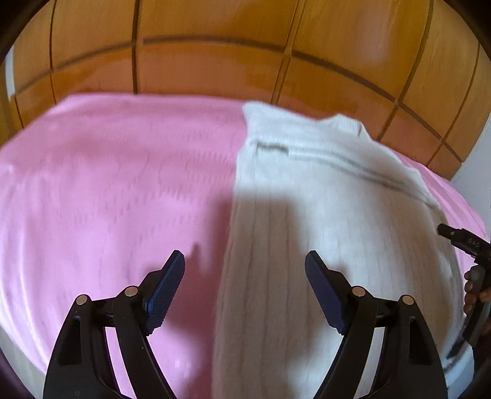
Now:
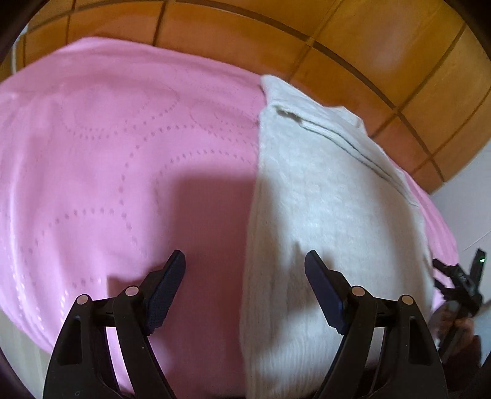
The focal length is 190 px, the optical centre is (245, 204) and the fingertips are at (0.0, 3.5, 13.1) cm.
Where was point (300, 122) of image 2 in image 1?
[287, 153]
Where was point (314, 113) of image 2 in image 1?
[300, 137]
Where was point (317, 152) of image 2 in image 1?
[307, 185]
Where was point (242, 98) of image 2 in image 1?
[220, 139]
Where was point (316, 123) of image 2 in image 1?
[305, 149]
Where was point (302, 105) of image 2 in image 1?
[285, 131]
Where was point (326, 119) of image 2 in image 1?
[315, 141]
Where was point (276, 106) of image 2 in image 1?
[255, 142]
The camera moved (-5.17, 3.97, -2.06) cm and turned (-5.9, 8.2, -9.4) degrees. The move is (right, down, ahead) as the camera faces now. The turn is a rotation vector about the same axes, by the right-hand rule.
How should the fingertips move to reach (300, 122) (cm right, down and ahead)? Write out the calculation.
Same point in image 1: (287, 153)
Lens distortion: too large to triangulate
Estimated depth ≈ 26.3 cm
Right of the camera ≈ 8.4 cm
Down from the camera ≈ -12.5 cm
From the fingertips = (right, down, depth) − fingertips = (8.4, -12.5, 26.3) − (0.0, 3.5, 13.1) = (8.4, -16.0, 13.2) cm
If I closed now, would that point be between the fingertips? no
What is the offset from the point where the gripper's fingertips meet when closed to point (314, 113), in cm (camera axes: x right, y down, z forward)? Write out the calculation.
Same point in image 1: (300, 137)
Lens distortion: too large to triangulate
Estimated depth ≈ 26.9 cm
Right of the camera ≈ 11.2 cm
Down from the camera ≈ -15.0 cm
From the fingertips = (right, down, depth) − fingertips = (11.2, -15.0, 26.9) − (0.0, 3.5, 13.1) = (11.2, -18.5, 13.8) cm
If I closed now, would that point be between the fingertips? no
